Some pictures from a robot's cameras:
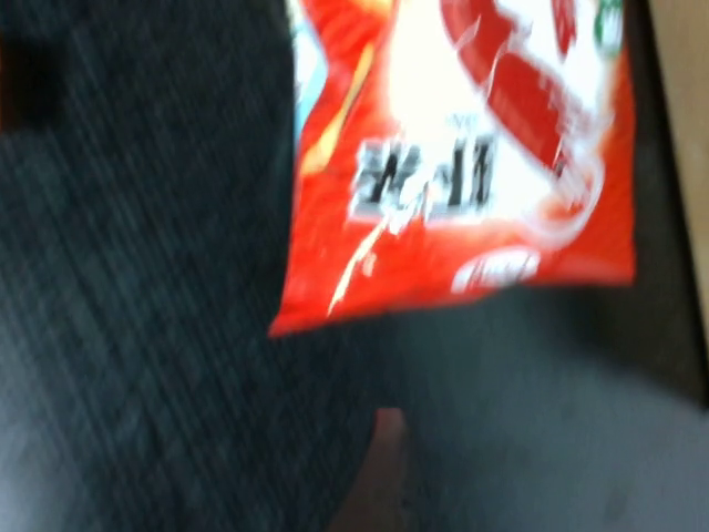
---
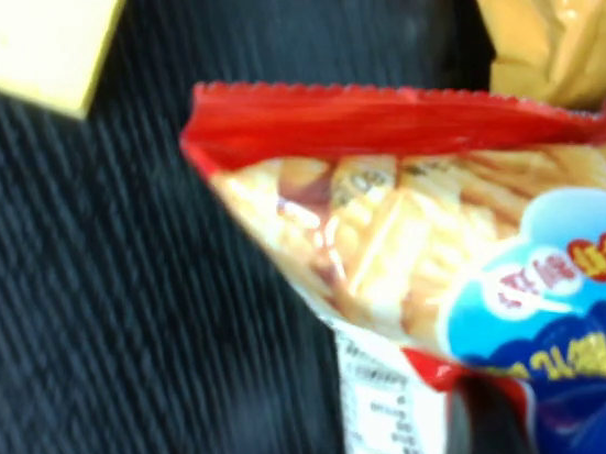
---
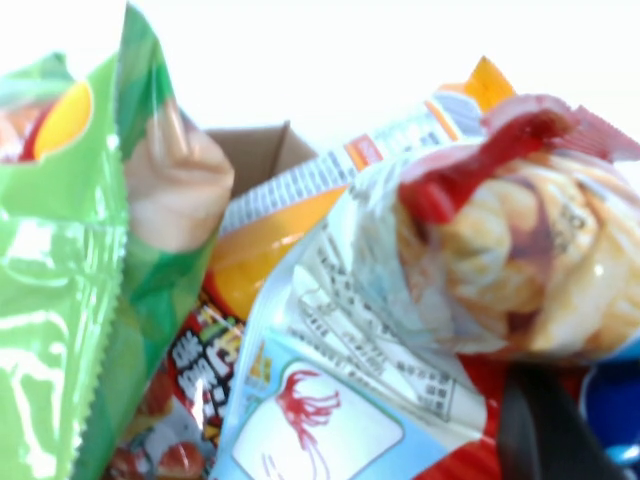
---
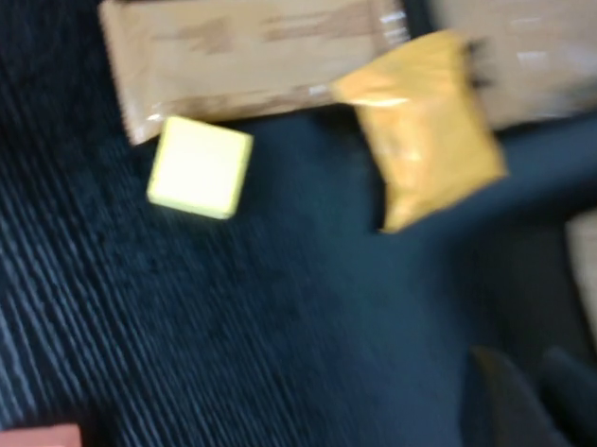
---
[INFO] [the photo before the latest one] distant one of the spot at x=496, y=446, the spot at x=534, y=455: the spot at x=496, y=446
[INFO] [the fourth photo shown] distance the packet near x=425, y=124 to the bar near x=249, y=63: 3.6 in
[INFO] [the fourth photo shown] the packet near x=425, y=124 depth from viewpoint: 11.3 in
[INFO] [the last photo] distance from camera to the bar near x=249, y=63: 11.0 in
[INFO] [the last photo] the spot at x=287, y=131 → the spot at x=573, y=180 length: 6.4 in
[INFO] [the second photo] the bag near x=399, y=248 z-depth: 4.0 in
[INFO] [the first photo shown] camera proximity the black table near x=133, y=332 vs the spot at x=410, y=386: the black table near x=133, y=332
